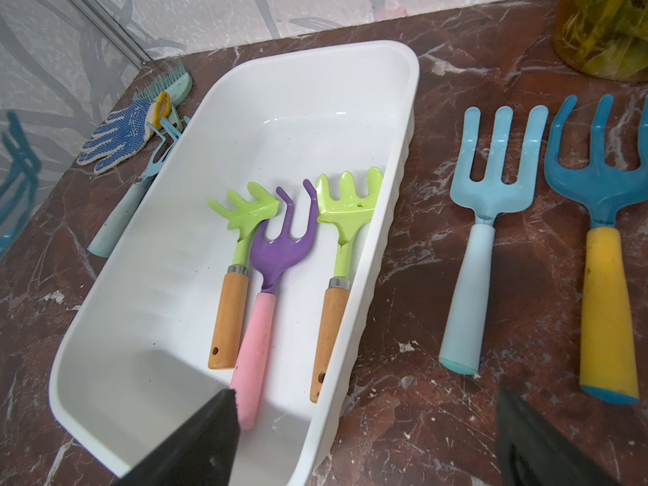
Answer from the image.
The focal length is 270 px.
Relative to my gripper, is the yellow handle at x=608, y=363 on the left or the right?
Right.
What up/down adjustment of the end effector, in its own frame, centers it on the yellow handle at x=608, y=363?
Down by 3.9 cm.
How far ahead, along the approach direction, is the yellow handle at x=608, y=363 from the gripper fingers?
5.0 cm.
